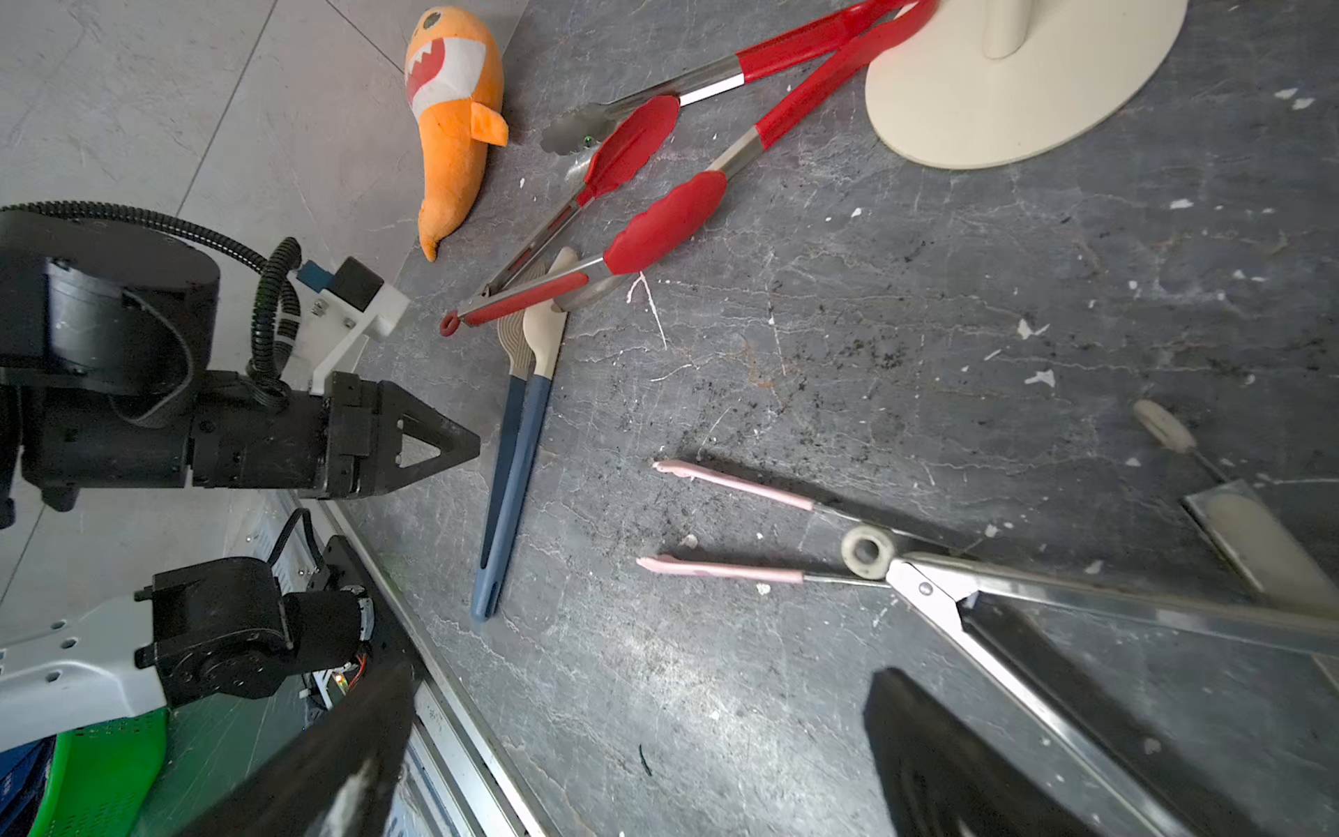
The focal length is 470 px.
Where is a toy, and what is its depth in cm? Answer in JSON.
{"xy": [453, 59], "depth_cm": 44.9}
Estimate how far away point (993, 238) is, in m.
0.246
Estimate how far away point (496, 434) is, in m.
0.410
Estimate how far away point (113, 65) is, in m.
0.410
